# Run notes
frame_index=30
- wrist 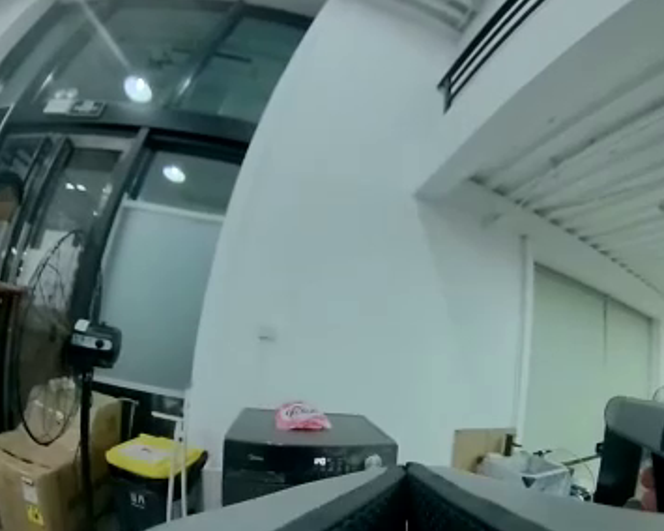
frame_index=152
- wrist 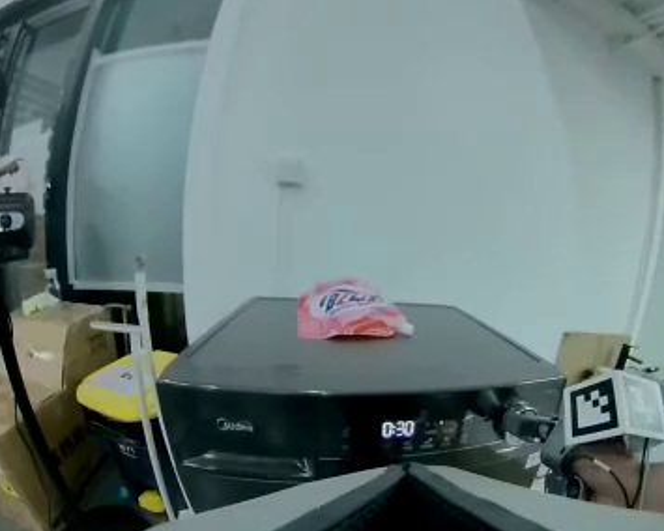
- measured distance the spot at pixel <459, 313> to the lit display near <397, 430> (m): 0.5
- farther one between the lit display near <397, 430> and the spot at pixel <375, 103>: spot at pixel <375, 103>
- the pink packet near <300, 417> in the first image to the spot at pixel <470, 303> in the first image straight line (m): 1.5
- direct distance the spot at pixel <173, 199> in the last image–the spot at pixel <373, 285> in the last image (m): 1.0
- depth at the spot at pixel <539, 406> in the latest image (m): 0.3
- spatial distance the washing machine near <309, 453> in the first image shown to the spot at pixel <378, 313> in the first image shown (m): 1.1
